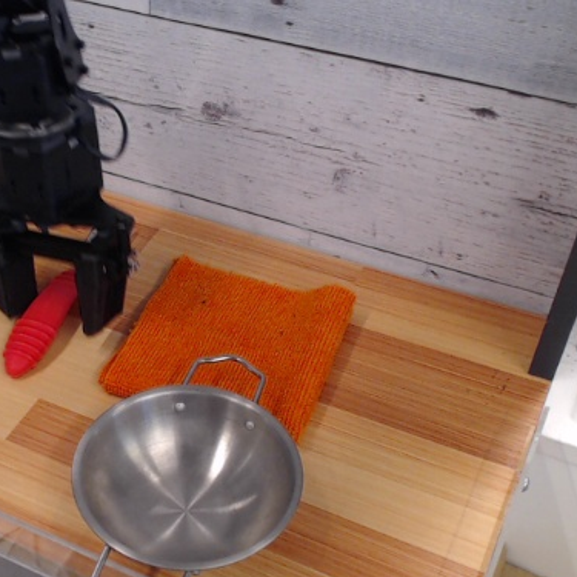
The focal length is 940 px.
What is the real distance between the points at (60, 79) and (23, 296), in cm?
13.1
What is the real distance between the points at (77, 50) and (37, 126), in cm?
4.4
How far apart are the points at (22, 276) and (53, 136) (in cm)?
10.2
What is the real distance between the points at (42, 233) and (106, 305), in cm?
5.0
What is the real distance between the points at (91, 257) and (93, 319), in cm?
3.7
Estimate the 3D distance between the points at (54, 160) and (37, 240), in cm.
4.9
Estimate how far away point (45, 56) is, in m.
0.417
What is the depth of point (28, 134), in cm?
42.8
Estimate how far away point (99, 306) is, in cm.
47.0
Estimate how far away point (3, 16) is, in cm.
40.1
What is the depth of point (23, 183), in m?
0.453
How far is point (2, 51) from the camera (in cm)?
41.7
